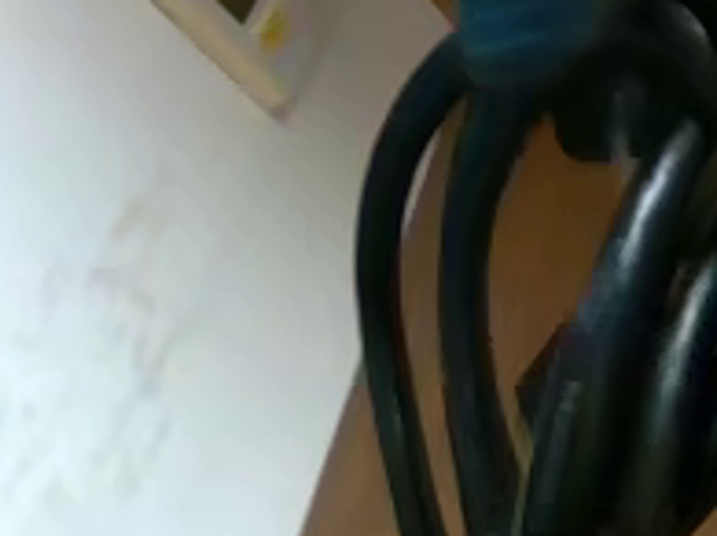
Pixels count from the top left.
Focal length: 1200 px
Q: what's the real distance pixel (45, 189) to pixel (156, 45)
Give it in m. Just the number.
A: 0.143
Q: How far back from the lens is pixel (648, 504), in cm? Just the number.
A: 10.0
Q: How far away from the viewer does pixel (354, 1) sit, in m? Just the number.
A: 0.981
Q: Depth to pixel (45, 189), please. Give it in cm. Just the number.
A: 72.3
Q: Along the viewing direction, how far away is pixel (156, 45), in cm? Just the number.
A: 81.7
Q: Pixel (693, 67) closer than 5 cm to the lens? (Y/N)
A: N
